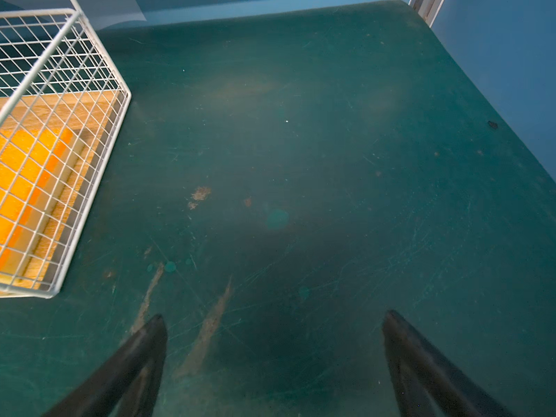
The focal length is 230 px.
[request] Is point (545, 17) less than 97 millimetres from the camera?
[reply] No
[request] Is point (185, 223) less than 500 millimetres from the camera?
[reply] Yes
[request] Is point (468, 60) less than 600 millimetres from the camera?
[reply] Yes
[request] Is point (181, 40) less than 230 millimetres from the camera?
[reply] No
[request] Is point (382, 37) less than 200 millimetres from the camera?
[reply] No
